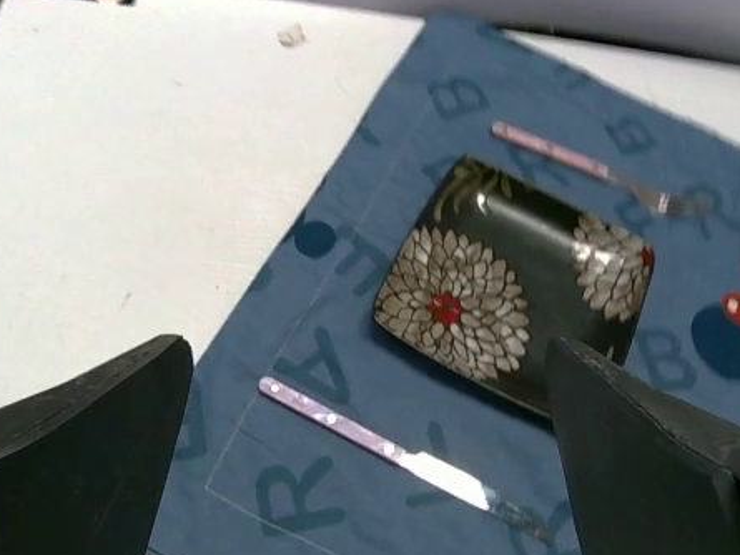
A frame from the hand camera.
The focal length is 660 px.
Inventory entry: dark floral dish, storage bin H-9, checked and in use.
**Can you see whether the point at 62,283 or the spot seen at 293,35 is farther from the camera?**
Looks like the spot seen at 293,35.

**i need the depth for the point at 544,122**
It's roughly 630 millimeters from the lens.

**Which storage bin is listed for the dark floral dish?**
The dark floral dish is listed under storage bin H-9.

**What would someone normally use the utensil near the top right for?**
It is a fork, normally used for picking up and eating food.

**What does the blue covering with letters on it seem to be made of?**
Woven fabric

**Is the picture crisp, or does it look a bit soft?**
It looks a bit soft, with fine details slightly blurred.

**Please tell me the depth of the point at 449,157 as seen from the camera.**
Close to 593 millimeters.

